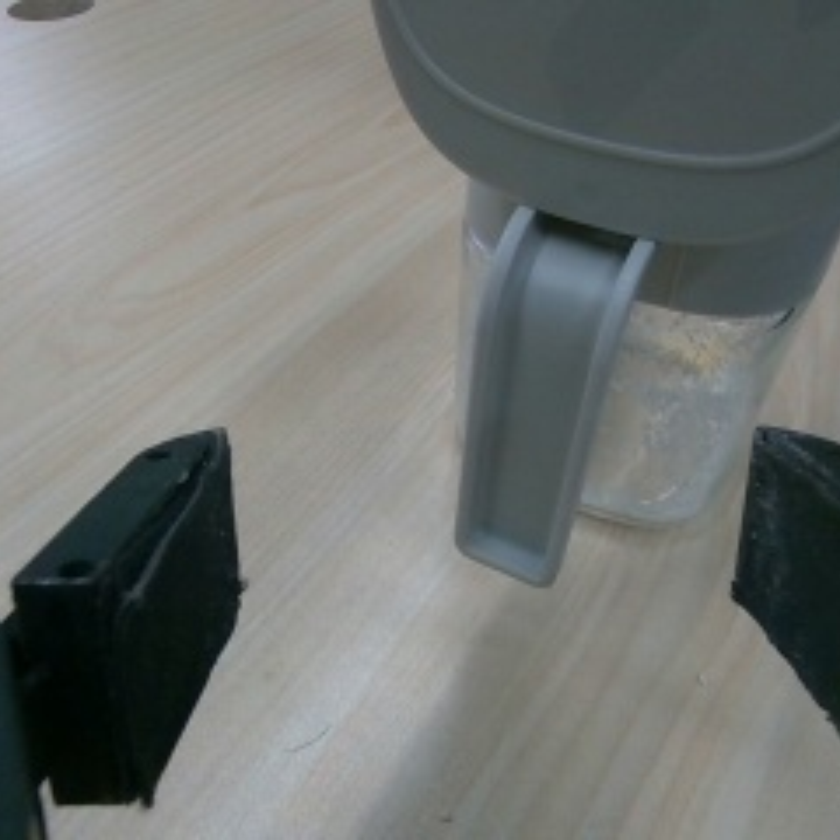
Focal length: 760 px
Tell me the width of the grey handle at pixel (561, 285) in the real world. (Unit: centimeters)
2.1 cm.
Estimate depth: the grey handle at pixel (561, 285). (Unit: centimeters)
11.8 cm.
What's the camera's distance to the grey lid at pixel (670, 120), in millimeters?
101 mm.
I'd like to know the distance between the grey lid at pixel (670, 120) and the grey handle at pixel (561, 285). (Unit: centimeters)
2.8 cm.
